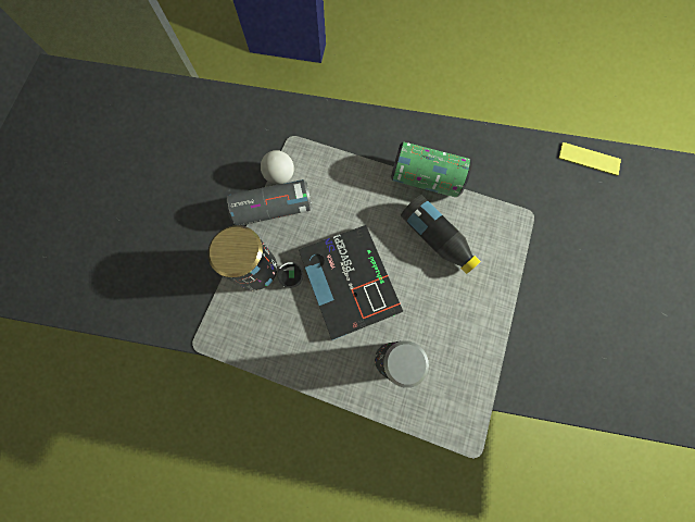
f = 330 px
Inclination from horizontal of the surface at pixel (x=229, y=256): 0°
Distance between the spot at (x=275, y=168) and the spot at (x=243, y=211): 8.9 cm
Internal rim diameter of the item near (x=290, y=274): 3.7 cm
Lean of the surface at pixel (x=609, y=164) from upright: 90°
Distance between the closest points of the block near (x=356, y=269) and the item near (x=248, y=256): 4.1 cm
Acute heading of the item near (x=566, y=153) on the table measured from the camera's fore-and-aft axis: 72°
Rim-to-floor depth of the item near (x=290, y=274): 1.4 cm
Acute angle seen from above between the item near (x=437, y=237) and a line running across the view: 49°
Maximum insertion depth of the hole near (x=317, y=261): 0.5 cm
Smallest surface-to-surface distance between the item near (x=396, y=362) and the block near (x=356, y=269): 3.5 cm
